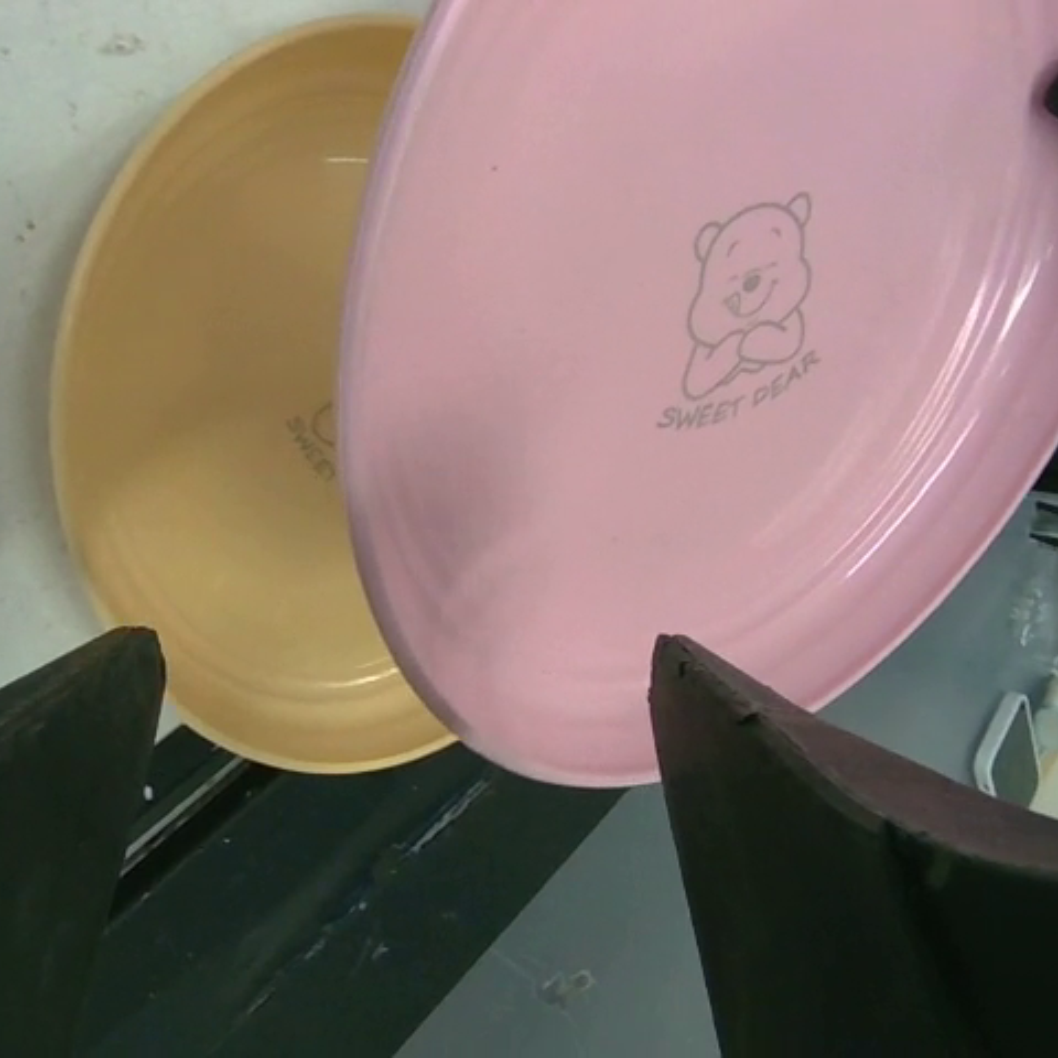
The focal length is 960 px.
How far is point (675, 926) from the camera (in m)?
0.47
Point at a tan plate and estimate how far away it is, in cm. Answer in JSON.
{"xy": [203, 307], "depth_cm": 23.4}
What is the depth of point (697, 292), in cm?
17.8
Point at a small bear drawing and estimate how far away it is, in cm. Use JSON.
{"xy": [748, 247], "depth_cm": 18.0}
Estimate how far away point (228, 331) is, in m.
0.24
